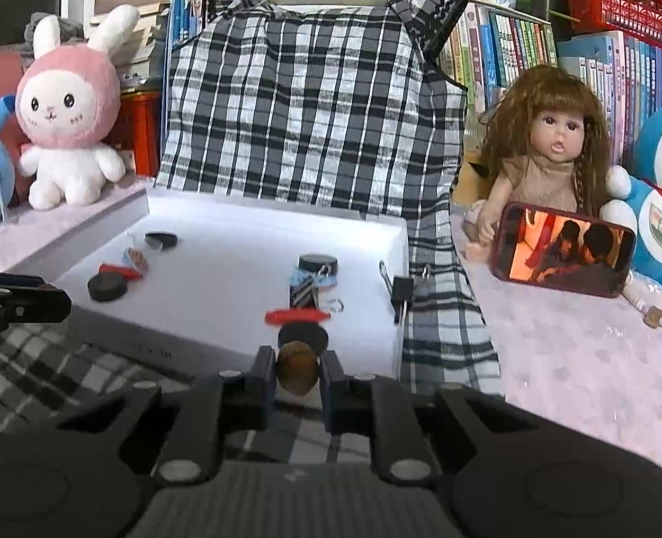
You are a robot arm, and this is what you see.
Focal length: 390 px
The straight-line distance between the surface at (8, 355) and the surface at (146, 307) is 4.7 inches.
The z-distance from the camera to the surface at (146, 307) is 11.0 inches.
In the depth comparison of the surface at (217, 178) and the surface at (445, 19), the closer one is the surface at (445, 19).
